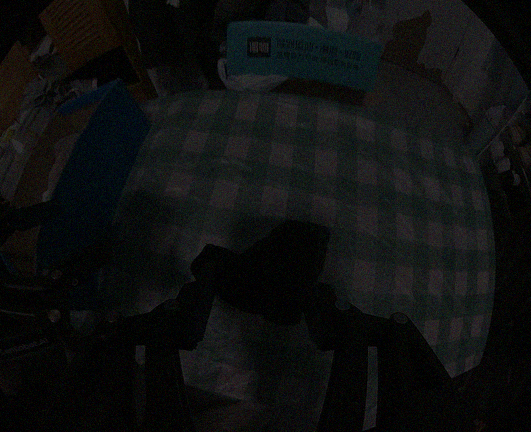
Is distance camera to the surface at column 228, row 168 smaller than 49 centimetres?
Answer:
Yes
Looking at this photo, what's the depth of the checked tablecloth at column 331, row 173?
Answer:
~24.4 centimetres
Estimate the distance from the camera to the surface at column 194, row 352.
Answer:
~16.8 centimetres
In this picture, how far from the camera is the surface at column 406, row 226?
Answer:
~21.5 centimetres
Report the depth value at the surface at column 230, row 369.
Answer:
~16.1 centimetres
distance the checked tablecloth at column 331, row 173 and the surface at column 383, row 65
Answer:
~141.5 centimetres
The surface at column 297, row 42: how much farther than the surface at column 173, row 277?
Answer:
~10.1 centimetres
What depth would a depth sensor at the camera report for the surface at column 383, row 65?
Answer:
~91.5 centimetres
